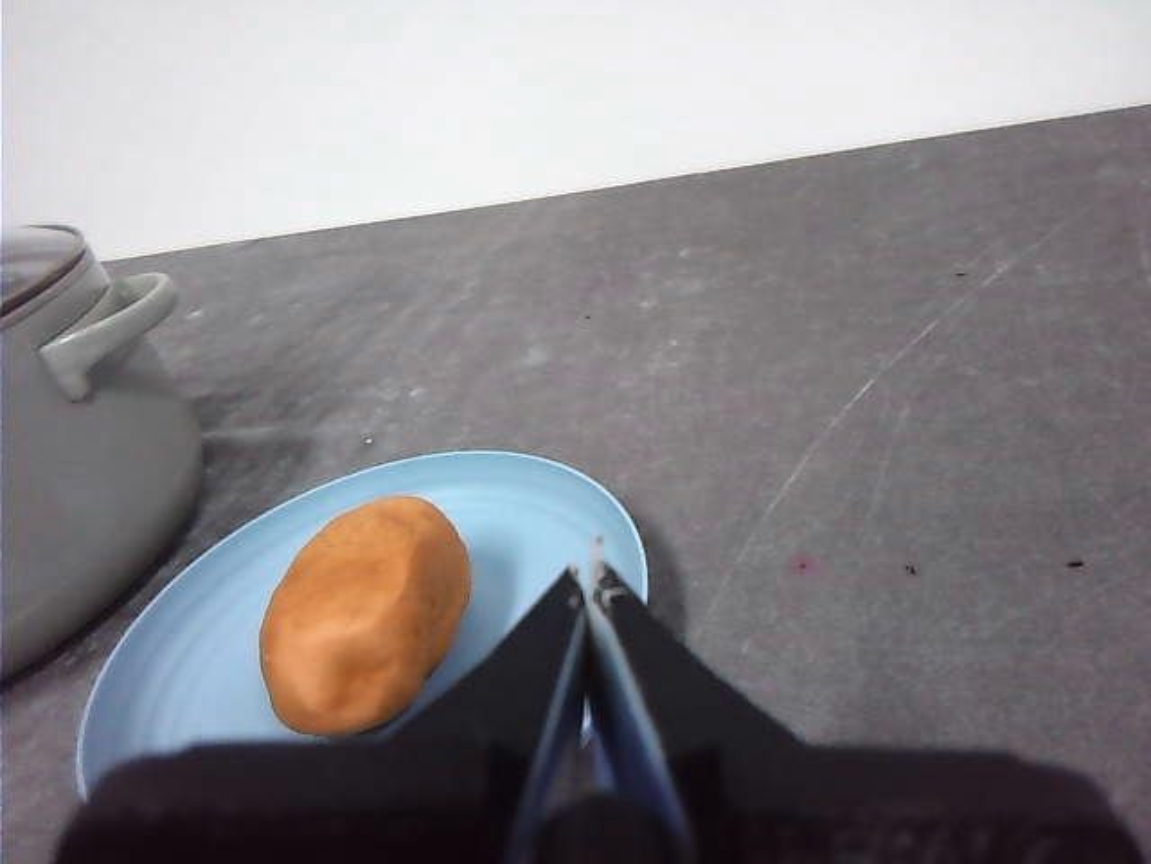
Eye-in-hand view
What's the overall length of the potato? Roughly is fine. Spell it out.
eighty-four millimetres
In the real world, how wide is the potato? Roughly is fine. Spell it out.
fifty-eight millimetres
Camera-to-light-blue plate range? Roughly is fine. Spell it out.
three hundred one millimetres
